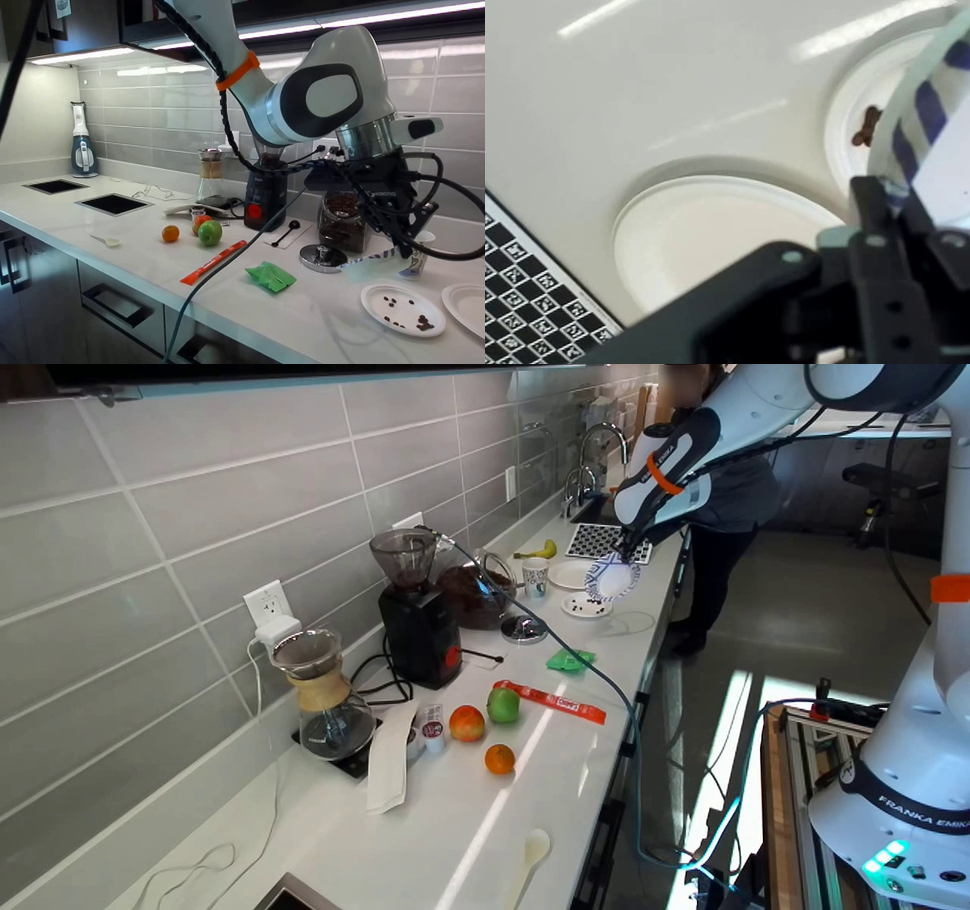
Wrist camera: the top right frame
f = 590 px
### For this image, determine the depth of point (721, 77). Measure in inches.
I'd say 14.0 in.

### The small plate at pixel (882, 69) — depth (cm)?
31.1 cm from the camera.

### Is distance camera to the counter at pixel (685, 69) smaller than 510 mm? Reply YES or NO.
YES

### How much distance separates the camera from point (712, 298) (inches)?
4.3 in from the camera.

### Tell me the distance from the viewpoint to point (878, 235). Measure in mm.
130 mm.

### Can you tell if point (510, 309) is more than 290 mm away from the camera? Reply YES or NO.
YES

